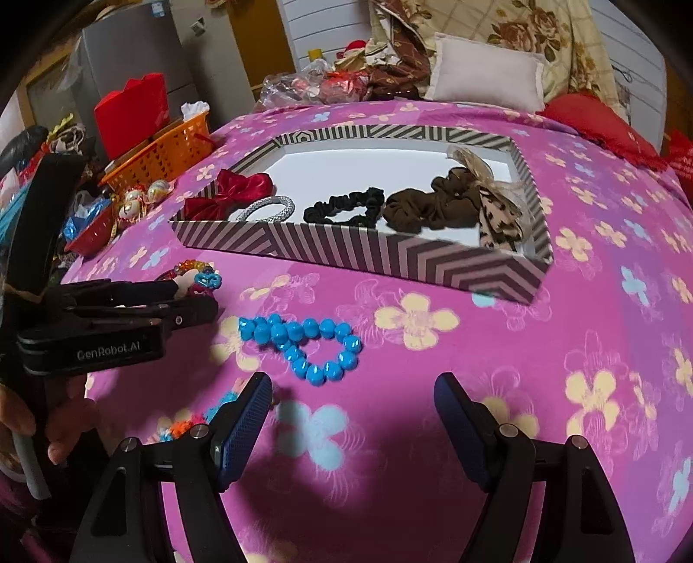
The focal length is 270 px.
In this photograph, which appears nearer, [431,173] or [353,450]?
[353,450]

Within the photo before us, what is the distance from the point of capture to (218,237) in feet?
0.676

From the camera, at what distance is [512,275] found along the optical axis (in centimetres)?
12.4

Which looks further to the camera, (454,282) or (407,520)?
(454,282)

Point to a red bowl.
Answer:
[93,232]

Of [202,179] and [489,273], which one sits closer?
[489,273]

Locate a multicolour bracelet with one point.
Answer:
[191, 422]

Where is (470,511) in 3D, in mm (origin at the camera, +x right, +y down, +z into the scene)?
(52, 88, 81)

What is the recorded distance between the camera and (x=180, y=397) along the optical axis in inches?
5.54

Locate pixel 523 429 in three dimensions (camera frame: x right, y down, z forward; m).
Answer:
(0.083, 0.058, 0.097)

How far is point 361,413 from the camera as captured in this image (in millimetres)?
121

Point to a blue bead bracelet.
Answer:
(303,347)

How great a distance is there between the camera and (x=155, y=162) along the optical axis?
0.415 meters

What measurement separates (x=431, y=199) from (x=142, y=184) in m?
0.591

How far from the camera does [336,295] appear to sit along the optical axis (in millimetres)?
168

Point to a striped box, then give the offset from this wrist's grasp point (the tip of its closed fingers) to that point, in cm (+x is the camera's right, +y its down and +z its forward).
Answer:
[390,256], offset (2.3, -6.6, 2.2)

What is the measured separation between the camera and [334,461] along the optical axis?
0.355 ft

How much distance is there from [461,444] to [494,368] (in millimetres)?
56

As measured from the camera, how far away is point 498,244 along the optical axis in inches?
6.03

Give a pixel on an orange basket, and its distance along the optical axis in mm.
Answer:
(160, 156), 422 mm

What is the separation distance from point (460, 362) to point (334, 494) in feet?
0.292

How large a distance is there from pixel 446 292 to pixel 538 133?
1.599ft
